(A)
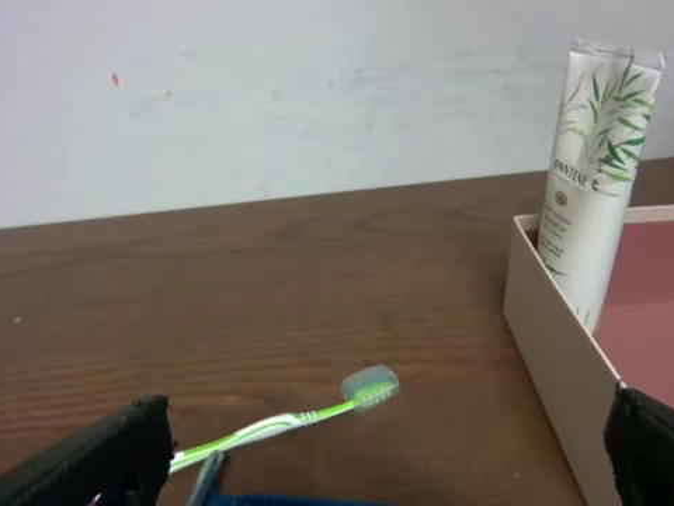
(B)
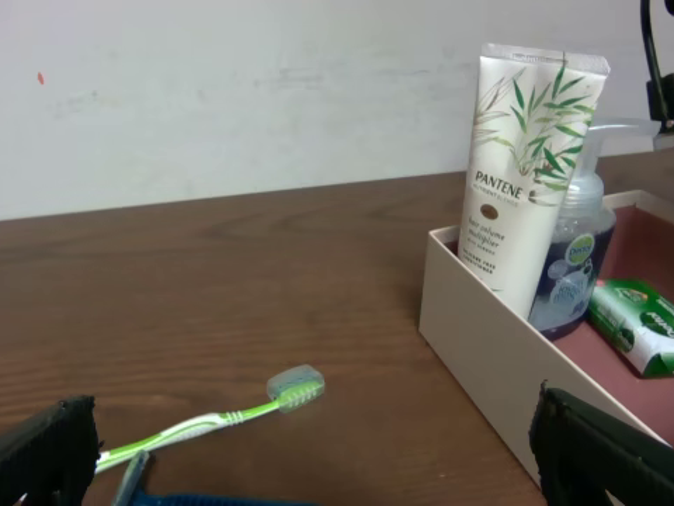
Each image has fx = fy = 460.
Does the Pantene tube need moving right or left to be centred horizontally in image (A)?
left

